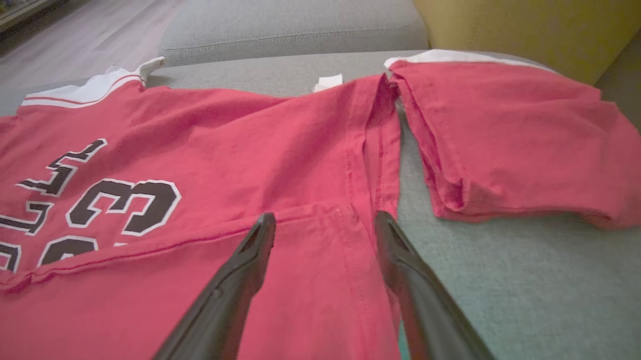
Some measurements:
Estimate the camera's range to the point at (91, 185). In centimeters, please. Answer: 17.5 centimeters.
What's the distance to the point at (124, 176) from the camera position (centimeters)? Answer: 17.9 centimeters.
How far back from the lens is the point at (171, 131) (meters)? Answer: 0.196 meters.
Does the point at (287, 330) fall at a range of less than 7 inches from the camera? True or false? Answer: True.
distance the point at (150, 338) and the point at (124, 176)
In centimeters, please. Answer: 12.2 centimeters.
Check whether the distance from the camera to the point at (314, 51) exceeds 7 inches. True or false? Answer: True.
